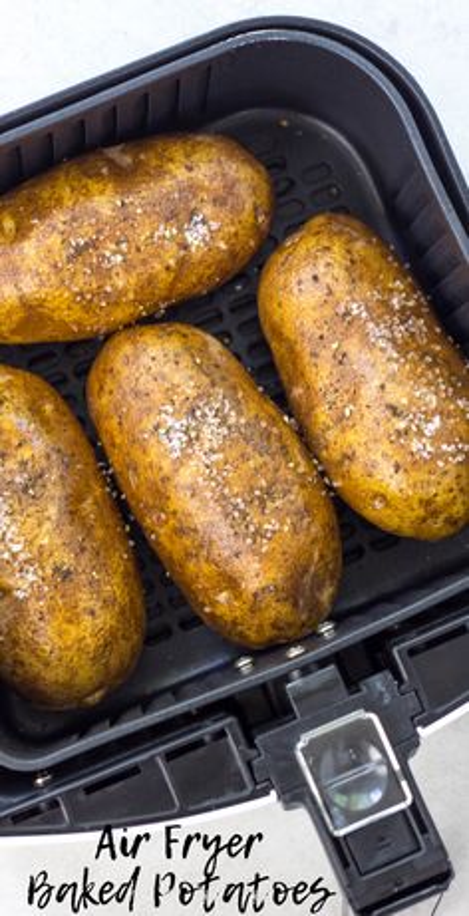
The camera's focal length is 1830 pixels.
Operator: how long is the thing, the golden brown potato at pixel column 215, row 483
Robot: Roughly 13.0 centimeters.
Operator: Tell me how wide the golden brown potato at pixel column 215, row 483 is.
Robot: About 6.6 centimeters across.
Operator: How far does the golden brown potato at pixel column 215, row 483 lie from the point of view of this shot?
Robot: Close to 67.7 centimeters.
